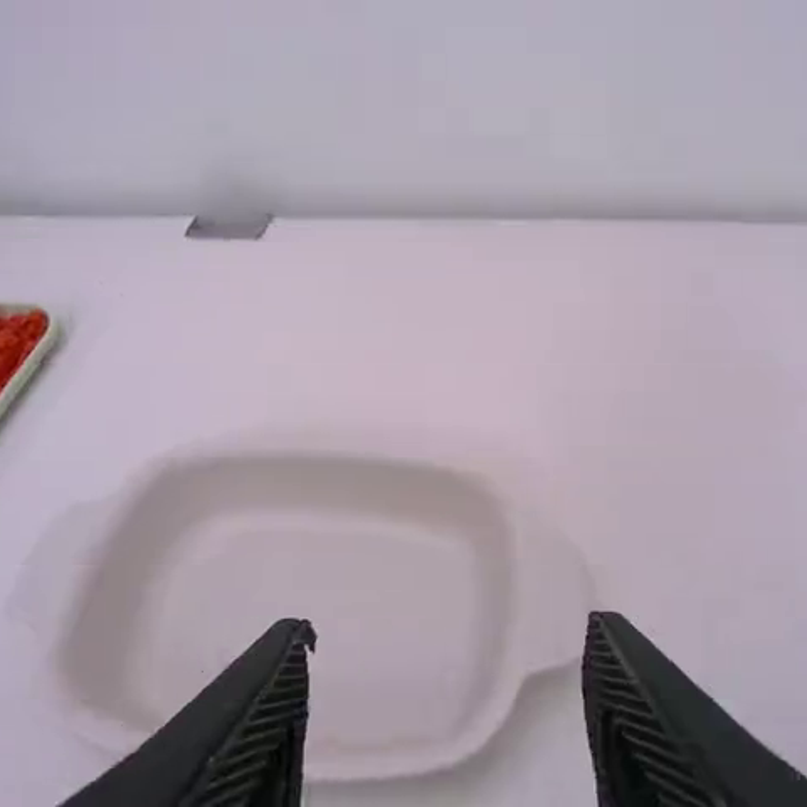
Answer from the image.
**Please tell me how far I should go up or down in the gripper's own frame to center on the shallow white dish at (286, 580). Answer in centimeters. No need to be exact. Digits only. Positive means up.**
-14

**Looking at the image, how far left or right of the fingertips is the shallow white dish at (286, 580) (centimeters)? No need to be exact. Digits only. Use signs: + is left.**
+8

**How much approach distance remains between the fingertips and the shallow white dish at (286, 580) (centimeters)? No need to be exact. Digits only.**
18

